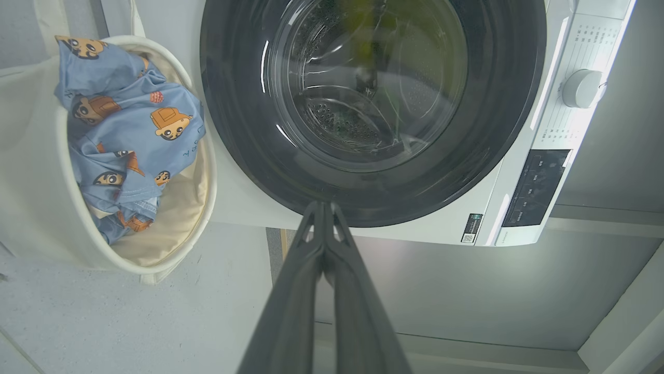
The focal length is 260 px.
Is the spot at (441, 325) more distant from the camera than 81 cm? Yes.
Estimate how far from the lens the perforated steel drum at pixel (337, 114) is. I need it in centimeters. Around 46 cm.
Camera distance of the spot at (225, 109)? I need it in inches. Around 16 in.
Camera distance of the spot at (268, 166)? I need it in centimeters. Around 45 cm.
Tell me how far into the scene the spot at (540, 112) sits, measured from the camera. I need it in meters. Around 0.38 m.
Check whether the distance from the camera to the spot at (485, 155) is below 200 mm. No.
